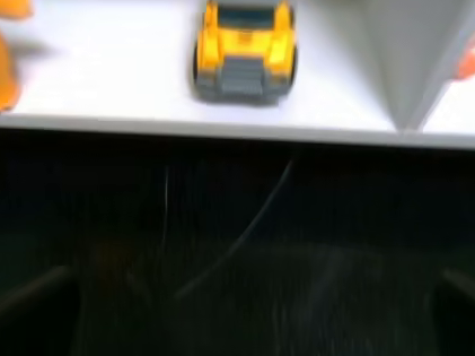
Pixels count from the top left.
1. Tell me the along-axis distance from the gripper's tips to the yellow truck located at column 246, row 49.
About 146mm
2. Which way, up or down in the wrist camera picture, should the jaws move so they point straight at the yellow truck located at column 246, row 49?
Up
